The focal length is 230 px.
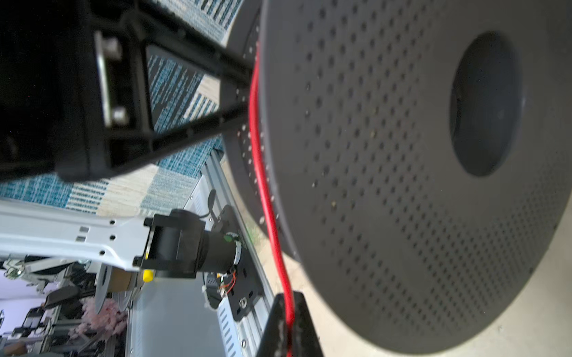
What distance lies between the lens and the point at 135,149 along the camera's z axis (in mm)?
83

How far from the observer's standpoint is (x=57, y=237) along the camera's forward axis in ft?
0.85

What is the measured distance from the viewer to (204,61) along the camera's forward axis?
0.314 feet

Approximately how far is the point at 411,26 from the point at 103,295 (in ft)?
2.93

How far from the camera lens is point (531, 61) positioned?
0.10m

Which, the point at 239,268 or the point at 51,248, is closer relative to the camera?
the point at 51,248

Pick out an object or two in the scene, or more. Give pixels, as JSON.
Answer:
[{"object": "red wire", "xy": [252, 128]}]

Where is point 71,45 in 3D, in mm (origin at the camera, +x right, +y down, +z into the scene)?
(-64, -37, 70)

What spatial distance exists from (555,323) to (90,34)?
0.27 m

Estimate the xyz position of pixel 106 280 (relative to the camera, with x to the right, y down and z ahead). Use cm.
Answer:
(-52.9, 28.4, 68.9)

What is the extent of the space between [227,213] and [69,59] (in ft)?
1.34

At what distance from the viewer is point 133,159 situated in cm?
8.2

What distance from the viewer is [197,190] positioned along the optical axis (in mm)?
629

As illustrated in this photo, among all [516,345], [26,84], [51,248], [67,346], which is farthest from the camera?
[67,346]

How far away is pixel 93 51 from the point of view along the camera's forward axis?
0.233 feet

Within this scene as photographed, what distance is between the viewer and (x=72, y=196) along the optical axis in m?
0.55

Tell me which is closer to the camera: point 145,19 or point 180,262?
point 145,19

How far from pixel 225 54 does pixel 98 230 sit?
29.2 cm
